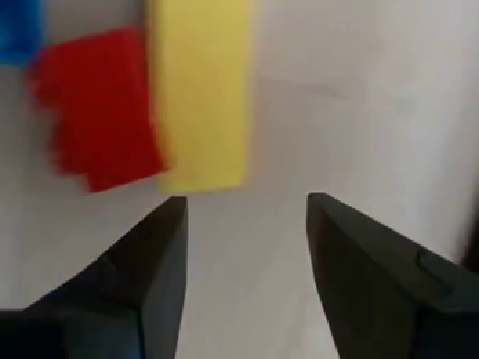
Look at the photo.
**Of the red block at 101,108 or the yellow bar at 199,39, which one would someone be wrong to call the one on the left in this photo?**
the yellow bar

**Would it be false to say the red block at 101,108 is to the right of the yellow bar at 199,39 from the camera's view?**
yes

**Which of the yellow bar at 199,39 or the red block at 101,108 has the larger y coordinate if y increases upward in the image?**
the yellow bar

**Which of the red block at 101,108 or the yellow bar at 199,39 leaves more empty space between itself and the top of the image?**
the red block

